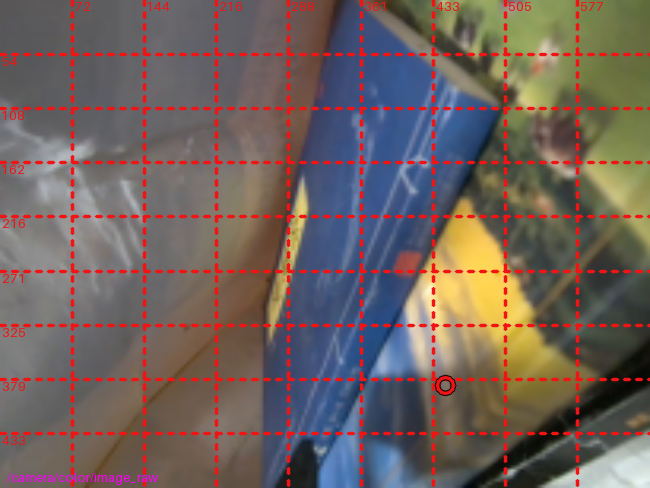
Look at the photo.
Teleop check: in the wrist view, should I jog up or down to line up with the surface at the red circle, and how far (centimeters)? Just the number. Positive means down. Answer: -3.6
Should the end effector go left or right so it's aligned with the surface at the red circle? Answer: right
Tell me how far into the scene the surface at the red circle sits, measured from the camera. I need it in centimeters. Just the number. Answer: 6.9
